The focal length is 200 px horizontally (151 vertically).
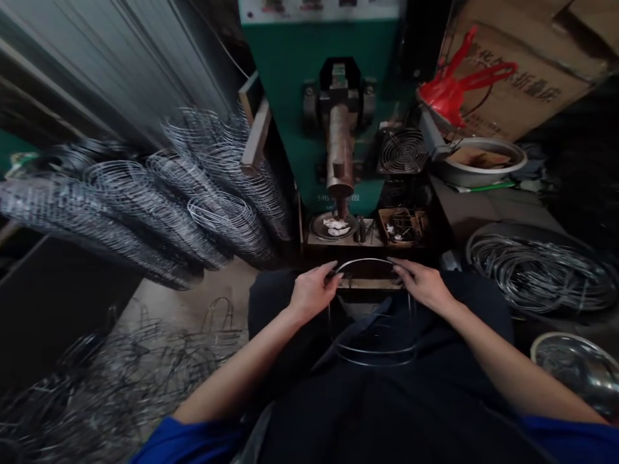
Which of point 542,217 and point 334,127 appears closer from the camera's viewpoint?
point 334,127

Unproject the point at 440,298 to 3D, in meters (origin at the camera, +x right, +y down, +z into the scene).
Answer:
(0.222, 0.150, 0.318)

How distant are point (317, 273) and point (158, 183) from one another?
611mm

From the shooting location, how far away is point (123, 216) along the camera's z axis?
715 millimetres

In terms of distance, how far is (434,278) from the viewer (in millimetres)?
337

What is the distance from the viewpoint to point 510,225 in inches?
22.61

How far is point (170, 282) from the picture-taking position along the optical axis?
1085 millimetres

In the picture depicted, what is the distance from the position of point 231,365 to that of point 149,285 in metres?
1.089

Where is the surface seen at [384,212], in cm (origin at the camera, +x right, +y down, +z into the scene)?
(35.1, -12.0, 90.1)

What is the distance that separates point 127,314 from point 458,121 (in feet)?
5.556

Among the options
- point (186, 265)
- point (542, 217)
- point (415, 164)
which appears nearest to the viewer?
point (415, 164)

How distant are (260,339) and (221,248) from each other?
0.834 m

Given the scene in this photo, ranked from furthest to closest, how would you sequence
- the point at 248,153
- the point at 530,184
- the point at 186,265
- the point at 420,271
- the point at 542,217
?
1. the point at 186,265
2. the point at 530,184
3. the point at 542,217
4. the point at 248,153
5. the point at 420,271

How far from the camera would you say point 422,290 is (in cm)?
33.2

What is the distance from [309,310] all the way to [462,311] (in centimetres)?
25.2

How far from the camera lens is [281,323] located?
1.068 feet

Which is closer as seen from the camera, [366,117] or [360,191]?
[366,117]

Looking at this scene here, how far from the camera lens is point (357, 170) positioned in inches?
26.95

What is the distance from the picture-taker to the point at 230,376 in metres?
0.297

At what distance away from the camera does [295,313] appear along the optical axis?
0.332 m

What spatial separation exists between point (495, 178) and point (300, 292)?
0.986 m

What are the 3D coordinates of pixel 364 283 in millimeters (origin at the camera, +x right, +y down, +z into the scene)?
(245, 299, 866)

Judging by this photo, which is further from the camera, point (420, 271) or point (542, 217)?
point (542, 217)
